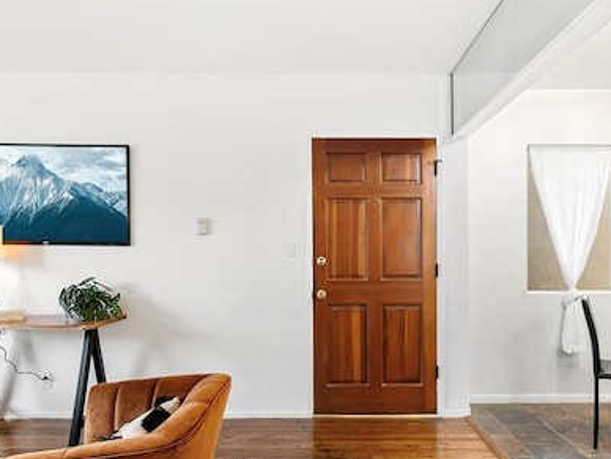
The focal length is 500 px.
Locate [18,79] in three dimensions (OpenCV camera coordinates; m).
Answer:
(-2.10, -1.08, 3.91)

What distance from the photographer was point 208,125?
12.6 ft

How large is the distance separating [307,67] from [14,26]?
1800 mm

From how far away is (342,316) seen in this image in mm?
3744

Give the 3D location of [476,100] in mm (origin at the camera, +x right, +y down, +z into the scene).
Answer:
(1033, -771, 3047)

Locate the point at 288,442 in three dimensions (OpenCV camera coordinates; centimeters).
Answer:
(-10, 138, 320)

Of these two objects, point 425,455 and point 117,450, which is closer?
point 117,450

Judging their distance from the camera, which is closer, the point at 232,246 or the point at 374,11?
the point at 374,11

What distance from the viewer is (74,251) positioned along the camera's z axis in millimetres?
3830

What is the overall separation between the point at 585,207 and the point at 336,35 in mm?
2393

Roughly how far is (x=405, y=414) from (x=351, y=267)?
117 cm

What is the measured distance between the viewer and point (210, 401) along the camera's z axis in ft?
5.13

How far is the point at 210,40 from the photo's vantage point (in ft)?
10.7

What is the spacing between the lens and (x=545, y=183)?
13.1 feet

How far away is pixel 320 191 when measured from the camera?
3792 millimetres

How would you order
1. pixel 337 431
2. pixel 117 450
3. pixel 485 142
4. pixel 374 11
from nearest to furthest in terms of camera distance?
1. pixel 117 450
2. pixel 374 11
3. pixel 337 431
4. pixel 485 142

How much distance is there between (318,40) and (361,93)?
0.68m

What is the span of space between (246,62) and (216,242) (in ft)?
4.23

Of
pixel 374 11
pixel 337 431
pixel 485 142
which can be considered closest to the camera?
pixel 374 11

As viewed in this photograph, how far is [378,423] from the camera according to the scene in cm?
352

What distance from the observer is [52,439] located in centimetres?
336

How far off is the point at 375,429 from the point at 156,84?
116 inches

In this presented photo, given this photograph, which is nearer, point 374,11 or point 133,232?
point 374,11
